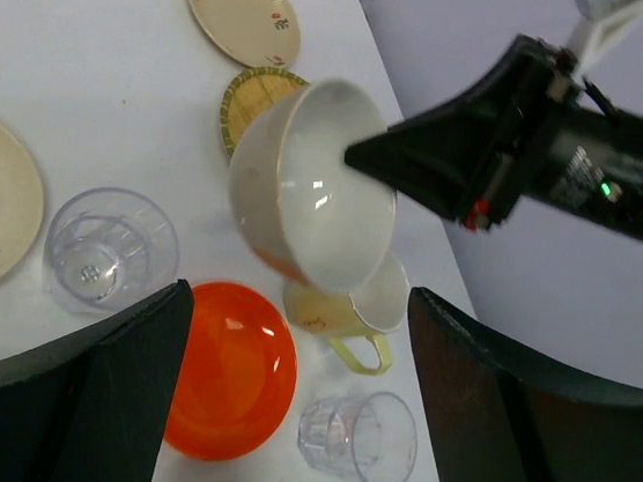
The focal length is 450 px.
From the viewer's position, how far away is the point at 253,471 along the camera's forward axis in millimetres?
404

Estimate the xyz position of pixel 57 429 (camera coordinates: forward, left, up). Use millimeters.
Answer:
(73, 44, -31)

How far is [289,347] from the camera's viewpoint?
442 millimetres

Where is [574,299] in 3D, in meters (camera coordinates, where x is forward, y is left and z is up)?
(0.629, -0.351, -0.082)

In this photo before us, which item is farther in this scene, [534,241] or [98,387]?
[534,241]

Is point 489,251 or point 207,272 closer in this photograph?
point 207,272

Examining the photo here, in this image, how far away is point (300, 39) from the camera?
1.876ft

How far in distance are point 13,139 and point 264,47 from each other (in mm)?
308

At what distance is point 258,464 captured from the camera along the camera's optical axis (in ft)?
1.339

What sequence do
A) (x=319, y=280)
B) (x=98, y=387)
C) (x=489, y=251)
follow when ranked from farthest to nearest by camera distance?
(x=489, y=251)
(x=319, y=280)
(x=98, y=387)

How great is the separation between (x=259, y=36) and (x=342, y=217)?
1.167ft

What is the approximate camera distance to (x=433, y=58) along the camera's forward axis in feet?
2.289

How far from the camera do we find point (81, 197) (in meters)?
0.362

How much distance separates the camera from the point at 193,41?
48.4 centimetres

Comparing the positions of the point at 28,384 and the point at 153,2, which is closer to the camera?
the point at 28,384

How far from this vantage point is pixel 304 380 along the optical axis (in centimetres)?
46.4

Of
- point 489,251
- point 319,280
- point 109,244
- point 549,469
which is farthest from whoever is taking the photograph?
point 489,251

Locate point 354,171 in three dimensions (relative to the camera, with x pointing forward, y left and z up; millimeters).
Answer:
(293, -21, 45)

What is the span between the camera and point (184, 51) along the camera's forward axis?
474 millimetres

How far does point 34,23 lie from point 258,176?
31.6 centimetres

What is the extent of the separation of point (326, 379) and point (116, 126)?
0.325 m

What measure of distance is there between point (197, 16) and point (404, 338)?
44.5cm

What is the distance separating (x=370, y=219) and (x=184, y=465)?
257 millimetres
